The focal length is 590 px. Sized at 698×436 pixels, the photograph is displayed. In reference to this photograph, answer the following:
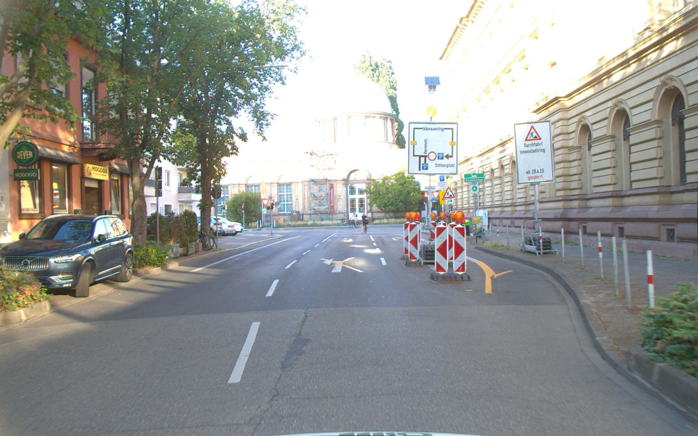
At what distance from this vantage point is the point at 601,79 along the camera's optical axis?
66.4ft

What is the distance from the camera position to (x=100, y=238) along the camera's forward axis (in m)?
14.0

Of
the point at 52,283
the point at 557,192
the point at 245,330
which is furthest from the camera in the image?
the point at 557,192

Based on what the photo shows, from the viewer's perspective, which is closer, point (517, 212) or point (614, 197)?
point (614, 197)

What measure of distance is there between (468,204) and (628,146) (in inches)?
1221

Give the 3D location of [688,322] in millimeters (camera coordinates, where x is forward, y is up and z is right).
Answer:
(4735, -832, 2693)

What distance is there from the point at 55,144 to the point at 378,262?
1235 centimetres

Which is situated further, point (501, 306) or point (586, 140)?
point (586, 140)

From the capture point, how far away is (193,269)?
1939 centimetres

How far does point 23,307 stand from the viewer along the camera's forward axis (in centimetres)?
1027

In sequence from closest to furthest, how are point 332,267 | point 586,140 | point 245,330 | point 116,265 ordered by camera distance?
1. point 245,330
2. point 116,265
3. point 332,267
4. point 586,140

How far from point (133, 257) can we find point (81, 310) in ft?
18.9

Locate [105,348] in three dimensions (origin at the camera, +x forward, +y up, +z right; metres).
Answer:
(7.33, -1.60, -3.12)

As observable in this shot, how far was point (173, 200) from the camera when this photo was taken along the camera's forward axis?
4929 centimetres

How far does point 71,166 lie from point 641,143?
1983 cm

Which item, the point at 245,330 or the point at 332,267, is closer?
the point at 245,330

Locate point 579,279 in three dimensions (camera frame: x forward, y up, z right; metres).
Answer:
(12.47, -1.31, 4.78)

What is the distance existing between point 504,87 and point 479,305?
31238mm

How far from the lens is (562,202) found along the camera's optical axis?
23.8 metres

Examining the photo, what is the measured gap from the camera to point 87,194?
24580 mm

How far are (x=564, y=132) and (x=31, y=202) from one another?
65.3ft

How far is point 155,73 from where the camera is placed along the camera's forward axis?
2026 cm

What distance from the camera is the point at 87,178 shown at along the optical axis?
930 inches
